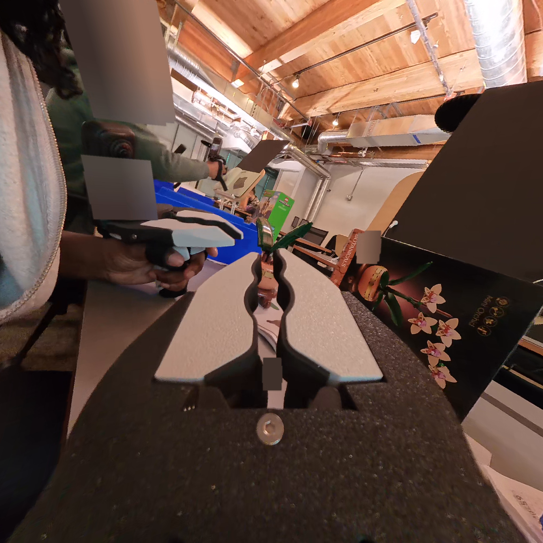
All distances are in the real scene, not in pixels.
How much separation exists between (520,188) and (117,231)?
0.603 metres

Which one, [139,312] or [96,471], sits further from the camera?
[139,312]

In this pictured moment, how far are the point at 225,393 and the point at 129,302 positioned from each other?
239 millimetres

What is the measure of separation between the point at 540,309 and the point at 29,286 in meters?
0.487

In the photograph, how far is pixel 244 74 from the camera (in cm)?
423.8

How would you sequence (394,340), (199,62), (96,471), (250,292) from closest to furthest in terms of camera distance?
(96,471), (394,340), (250,292), (199,62)

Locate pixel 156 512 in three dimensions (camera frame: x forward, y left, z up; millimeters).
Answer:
(39, 20, -41)

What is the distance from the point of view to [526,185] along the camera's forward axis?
38.5cm

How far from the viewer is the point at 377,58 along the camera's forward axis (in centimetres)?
321.6

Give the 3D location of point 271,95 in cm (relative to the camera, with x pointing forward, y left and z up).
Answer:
(479.4, -0.9, 369.9)

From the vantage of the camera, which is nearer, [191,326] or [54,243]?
[191,326]

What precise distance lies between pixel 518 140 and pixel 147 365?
66.4cm

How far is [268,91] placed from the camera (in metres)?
4.686

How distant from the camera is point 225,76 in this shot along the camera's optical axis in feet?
14.688

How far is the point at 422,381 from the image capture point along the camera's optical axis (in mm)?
63

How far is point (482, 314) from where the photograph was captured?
0.280 meters

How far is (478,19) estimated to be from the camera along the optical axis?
1.587 metres

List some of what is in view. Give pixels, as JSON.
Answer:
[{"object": "pot", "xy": [267, 282]}]
